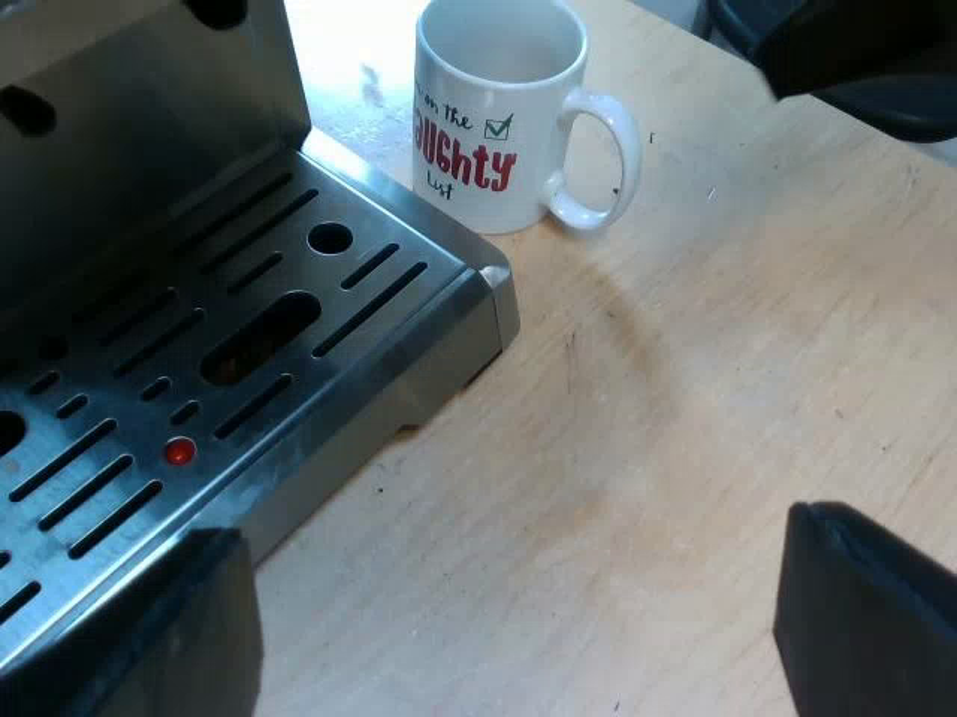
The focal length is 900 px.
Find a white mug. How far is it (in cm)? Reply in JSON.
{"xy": [500, 63], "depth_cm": 47.2}
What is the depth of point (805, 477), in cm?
40.9
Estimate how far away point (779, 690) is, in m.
0.351
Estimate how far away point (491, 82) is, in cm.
39.9
